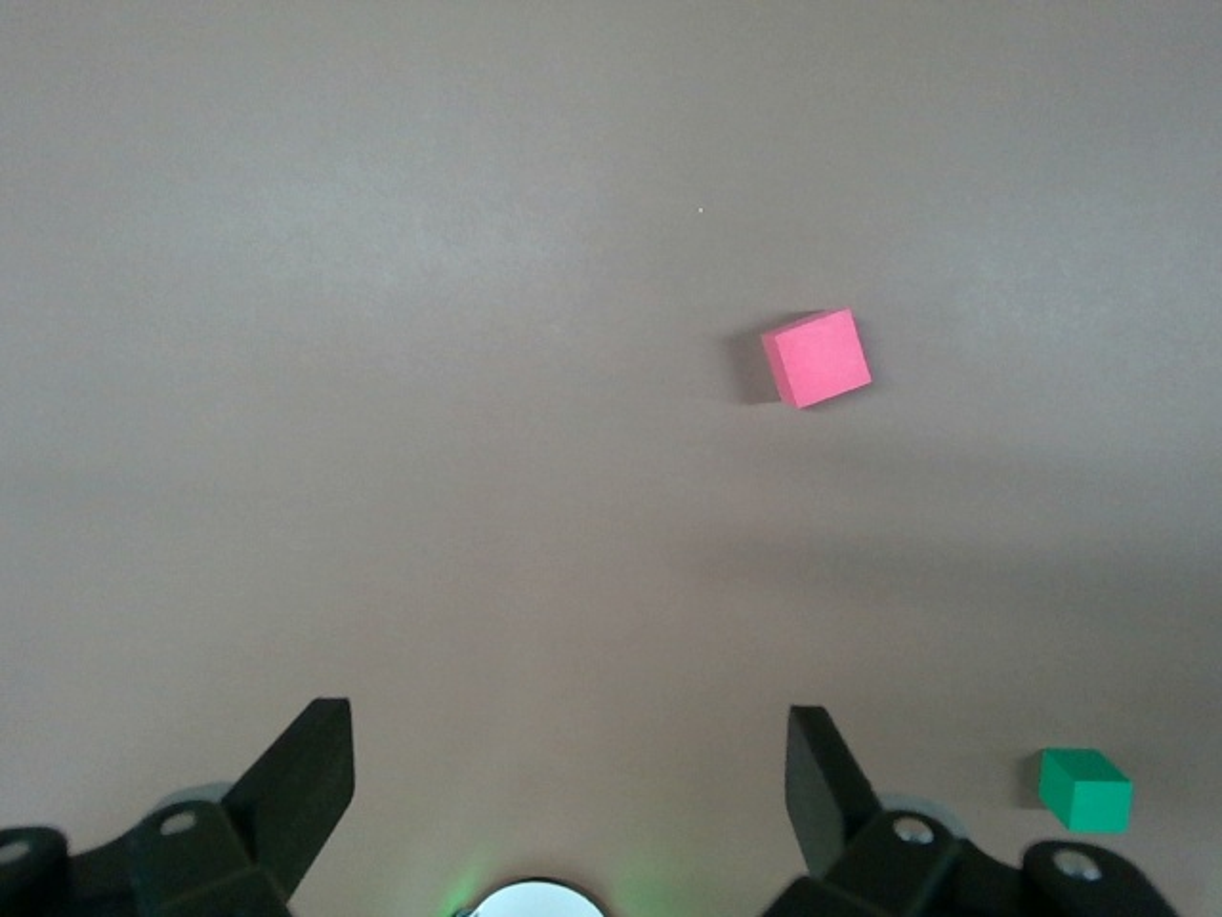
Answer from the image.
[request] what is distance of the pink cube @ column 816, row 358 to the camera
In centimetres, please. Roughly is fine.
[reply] approx. 56 centimetres
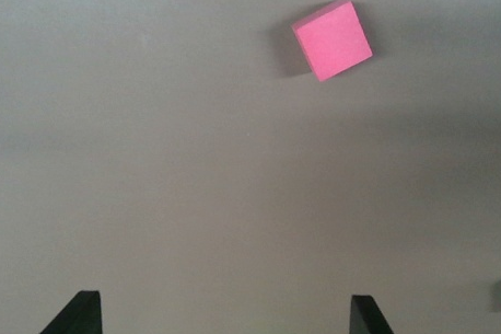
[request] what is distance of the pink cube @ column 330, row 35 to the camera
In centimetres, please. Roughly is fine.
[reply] approx. 42 centimetres
